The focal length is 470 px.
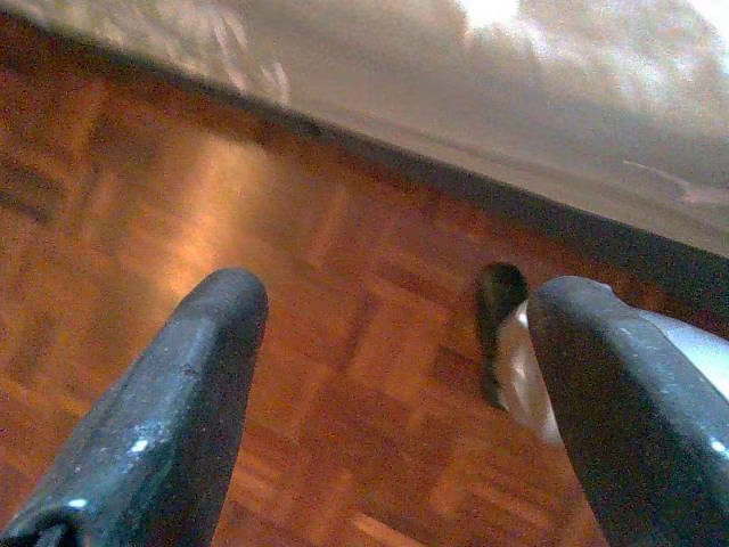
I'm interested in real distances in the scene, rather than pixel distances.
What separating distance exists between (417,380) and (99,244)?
0.555 m

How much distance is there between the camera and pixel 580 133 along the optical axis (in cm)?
31.9

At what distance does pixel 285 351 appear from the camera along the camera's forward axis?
0.703m

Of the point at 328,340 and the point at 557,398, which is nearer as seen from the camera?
the point at 557,398

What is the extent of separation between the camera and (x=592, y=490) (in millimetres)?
77

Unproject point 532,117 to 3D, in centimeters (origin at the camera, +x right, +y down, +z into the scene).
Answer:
(12.1, -11.2, 32.5)

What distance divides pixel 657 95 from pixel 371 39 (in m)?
0.186

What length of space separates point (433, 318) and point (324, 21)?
45.7 centimetres

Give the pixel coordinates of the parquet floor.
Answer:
(171,229)

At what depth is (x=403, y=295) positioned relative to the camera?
27.01 inches

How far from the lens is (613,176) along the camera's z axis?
35.3cm

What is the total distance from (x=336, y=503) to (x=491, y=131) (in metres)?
0.588

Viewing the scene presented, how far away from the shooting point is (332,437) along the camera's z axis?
69.6cm

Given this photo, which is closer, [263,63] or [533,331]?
[533,331]

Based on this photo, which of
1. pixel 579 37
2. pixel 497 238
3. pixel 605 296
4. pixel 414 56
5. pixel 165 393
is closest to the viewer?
pixel 165 393

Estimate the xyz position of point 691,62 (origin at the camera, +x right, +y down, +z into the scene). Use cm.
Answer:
(18.0, -11.6, 24.6)

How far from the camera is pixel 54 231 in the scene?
2.483ft

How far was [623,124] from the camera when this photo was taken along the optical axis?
29.3 cm
